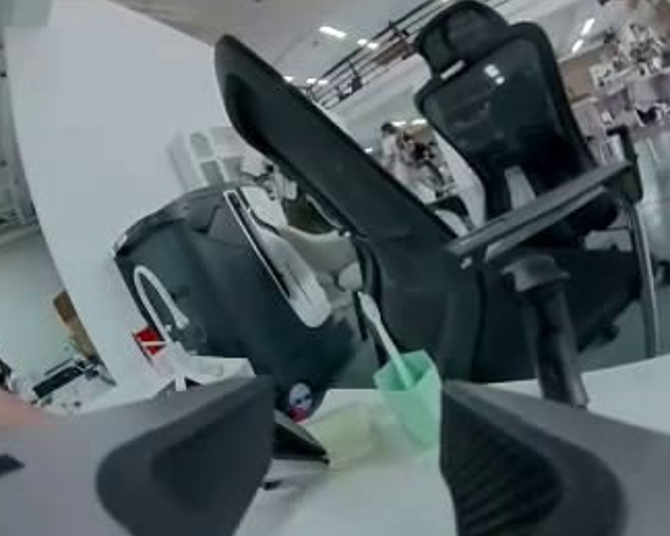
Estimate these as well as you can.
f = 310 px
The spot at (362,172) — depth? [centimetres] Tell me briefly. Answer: 32.5 cm from the camera.
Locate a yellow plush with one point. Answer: I can't see the yellow plush here.
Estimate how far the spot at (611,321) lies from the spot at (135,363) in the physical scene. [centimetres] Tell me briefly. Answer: Roughly 169.9 cm.
